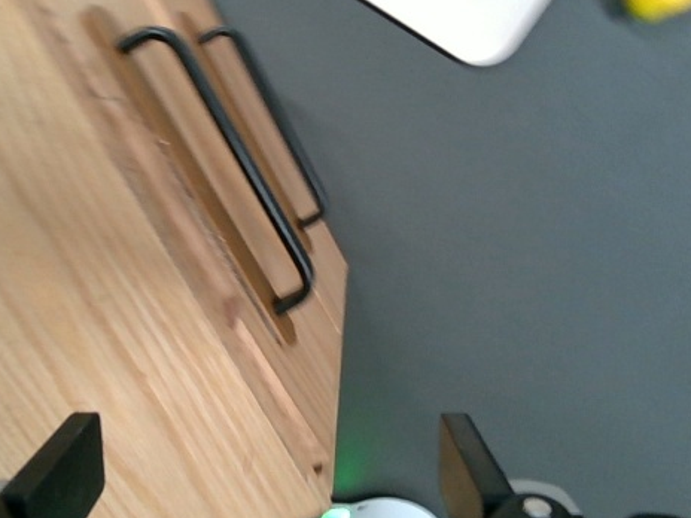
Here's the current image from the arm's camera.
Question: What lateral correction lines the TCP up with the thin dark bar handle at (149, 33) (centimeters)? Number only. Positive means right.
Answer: -7

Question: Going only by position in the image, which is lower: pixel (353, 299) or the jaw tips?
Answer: the jaw tips

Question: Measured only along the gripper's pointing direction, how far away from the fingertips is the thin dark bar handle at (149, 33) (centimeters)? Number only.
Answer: 14

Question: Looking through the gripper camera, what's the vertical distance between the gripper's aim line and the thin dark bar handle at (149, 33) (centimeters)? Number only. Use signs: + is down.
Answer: -13

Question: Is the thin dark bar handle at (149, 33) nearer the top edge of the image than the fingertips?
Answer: yes

